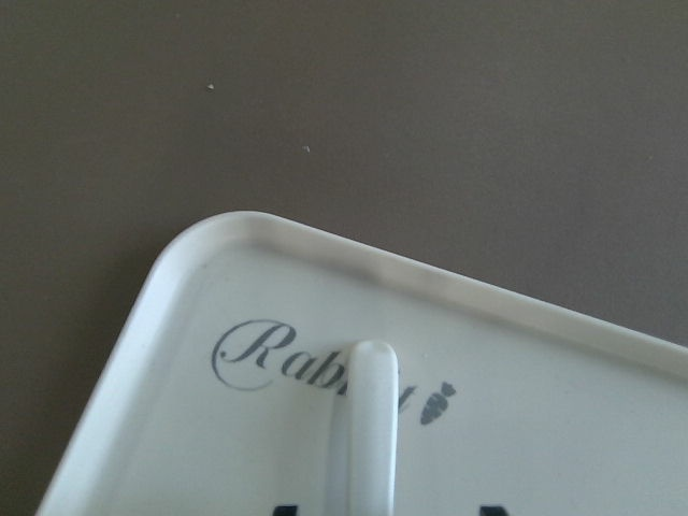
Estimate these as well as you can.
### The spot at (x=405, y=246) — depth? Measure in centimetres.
20.9 centimetres.

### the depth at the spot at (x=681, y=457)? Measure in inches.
7.2 inches.

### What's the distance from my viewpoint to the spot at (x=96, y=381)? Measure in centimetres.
18.8 centimetres.

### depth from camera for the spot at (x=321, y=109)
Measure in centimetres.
22.9 centimetres.

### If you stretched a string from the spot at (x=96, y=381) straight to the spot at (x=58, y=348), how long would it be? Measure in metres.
0.021 metres.

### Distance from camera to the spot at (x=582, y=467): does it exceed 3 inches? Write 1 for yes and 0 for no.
1

